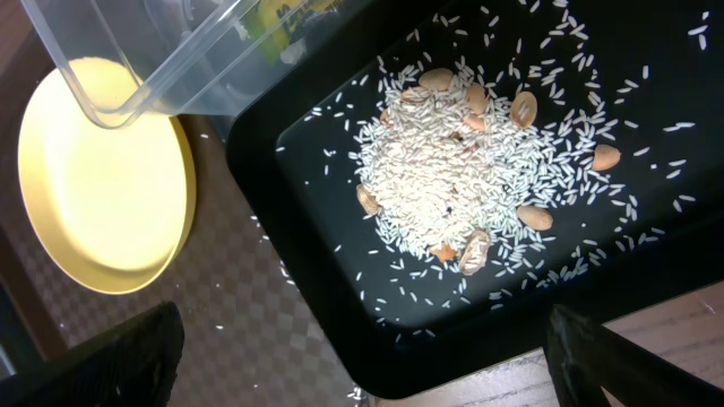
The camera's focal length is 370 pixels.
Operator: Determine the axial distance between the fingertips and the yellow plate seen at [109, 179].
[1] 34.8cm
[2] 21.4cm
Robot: 2
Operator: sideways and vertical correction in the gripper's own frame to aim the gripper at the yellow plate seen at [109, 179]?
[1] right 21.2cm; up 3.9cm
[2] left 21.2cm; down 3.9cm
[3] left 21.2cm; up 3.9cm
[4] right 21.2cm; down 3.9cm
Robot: 2
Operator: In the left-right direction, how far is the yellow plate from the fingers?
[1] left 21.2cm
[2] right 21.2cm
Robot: 1
